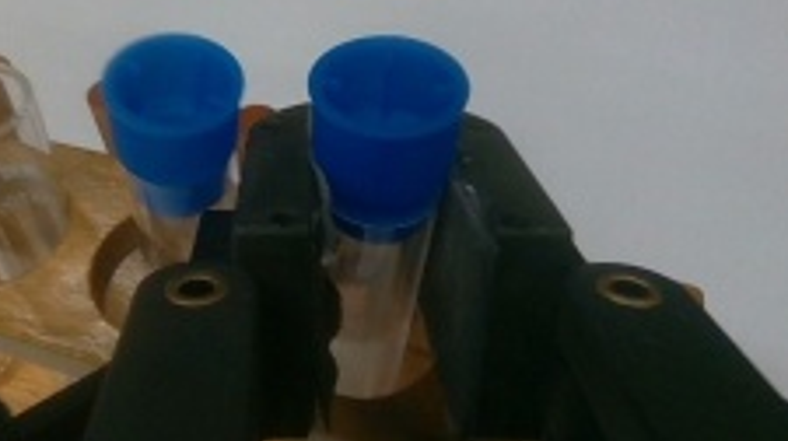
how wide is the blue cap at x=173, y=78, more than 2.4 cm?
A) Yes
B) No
B) No

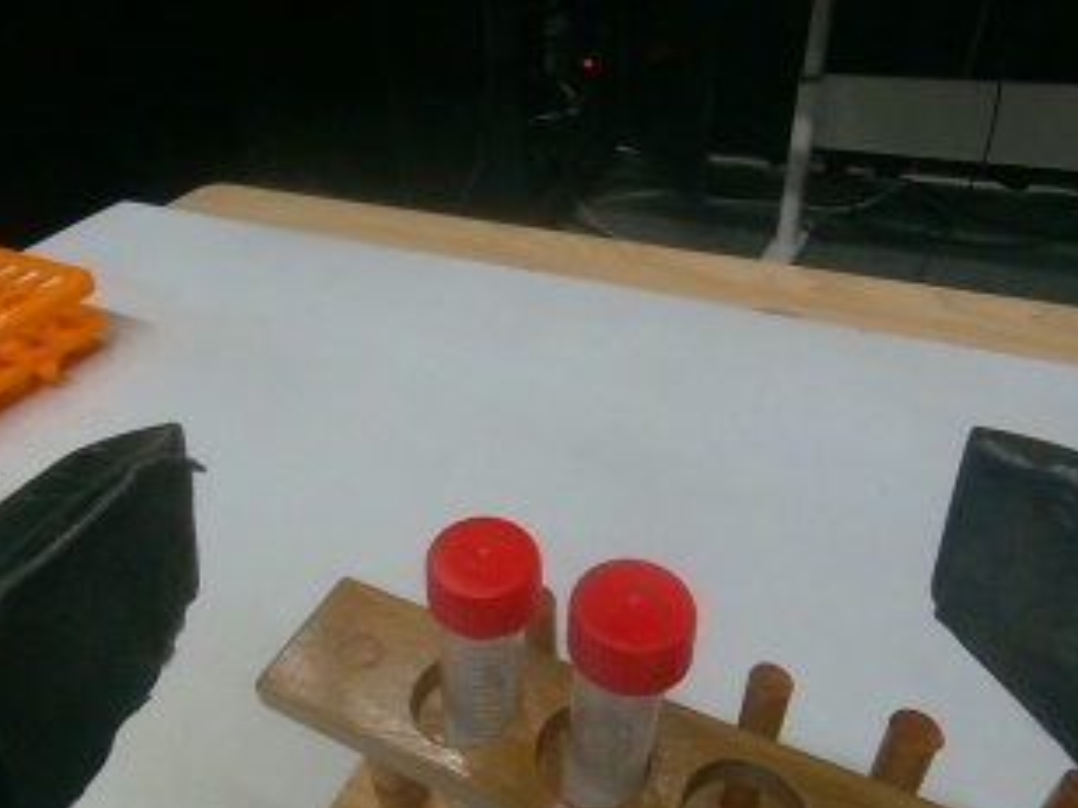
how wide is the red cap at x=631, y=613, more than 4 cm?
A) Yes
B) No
B) No

